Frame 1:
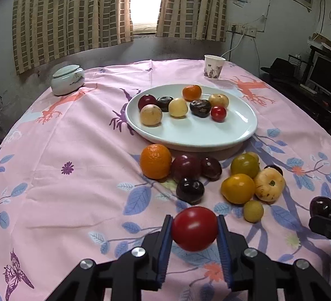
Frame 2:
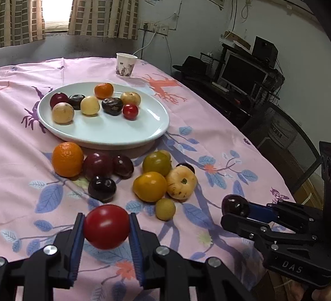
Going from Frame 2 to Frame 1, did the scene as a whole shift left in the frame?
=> No
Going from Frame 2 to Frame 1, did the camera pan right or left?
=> Left
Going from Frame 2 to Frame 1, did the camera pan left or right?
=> Left
